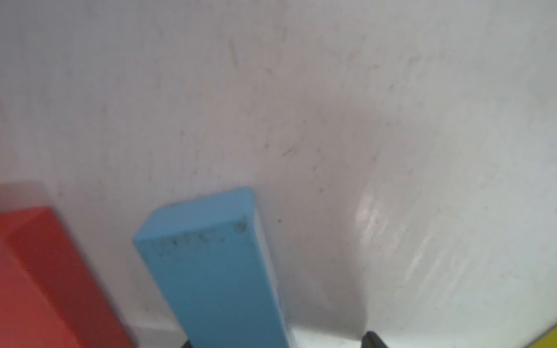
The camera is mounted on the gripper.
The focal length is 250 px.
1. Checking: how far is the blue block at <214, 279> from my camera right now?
6.2 cm
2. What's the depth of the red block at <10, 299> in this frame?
6.0 cm
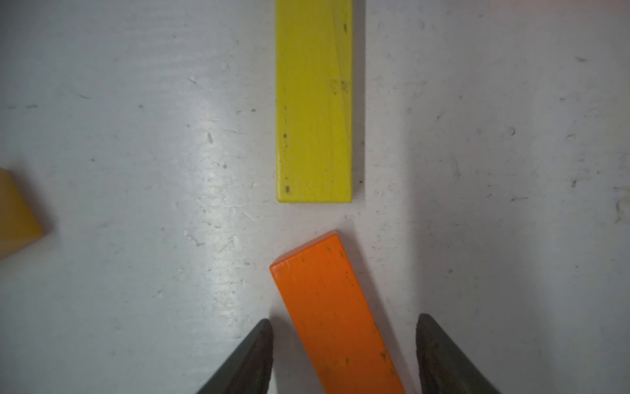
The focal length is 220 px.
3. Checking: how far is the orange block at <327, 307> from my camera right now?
8.5 cm
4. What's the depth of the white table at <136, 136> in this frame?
9.1 cm
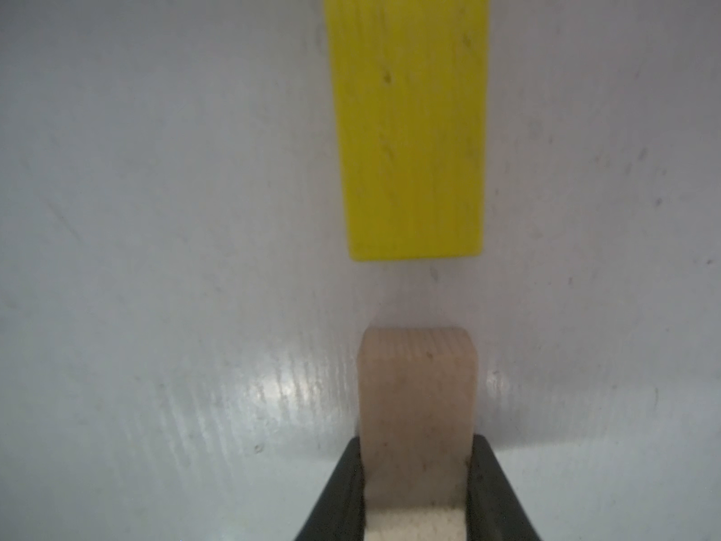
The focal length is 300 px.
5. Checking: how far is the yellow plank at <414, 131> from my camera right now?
6.0 cm
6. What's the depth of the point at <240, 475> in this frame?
9.7 cm
